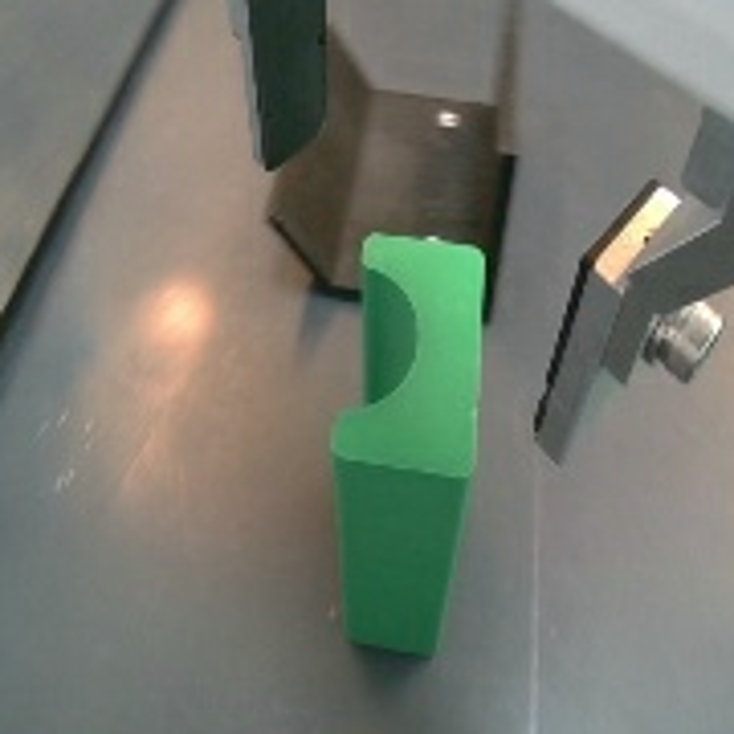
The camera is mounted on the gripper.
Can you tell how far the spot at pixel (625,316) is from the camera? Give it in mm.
107mm

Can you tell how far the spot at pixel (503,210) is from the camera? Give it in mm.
262mm

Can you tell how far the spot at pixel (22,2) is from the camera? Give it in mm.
345mm

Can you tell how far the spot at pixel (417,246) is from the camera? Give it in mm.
188mm

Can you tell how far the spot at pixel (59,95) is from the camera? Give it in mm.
347mm

